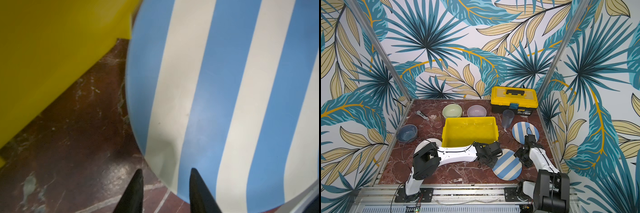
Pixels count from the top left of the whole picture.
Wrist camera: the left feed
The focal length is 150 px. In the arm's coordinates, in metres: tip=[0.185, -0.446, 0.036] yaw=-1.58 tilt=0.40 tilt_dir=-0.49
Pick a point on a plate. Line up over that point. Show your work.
Plate: at (242, 70)
Going straight down, the gripper lands at: (160, 160)
Gap right in the picture ≈ 0.062 m
Gap up in the picture ≈ 0.062 m
Picture right, in the arm's axes = (cos(yaw), sin(yaw)) = (cos(-1.58), sin(-1.58)) = (-0.009, -1.000)
Picture up, in the arm's axes = (-sin(yaw), cos(yaw)) = (1.000, -0.009)
Move = gap right × picture right + gap up × picture up = 0.062 × (-0.009, -1.000) + 0.062 × (1.000, -0.009) = (0.061, -0.063) m
Goal = tip + move = (0.185, -0.446) + (0.061, -0.063) = (0.246, -0.509) m
Length of the move = √(0.061² + (-0.063)²) = 0.088 m
Lined up before the move (within 0.02 m)? 0.088 ≥ 0.02, so no
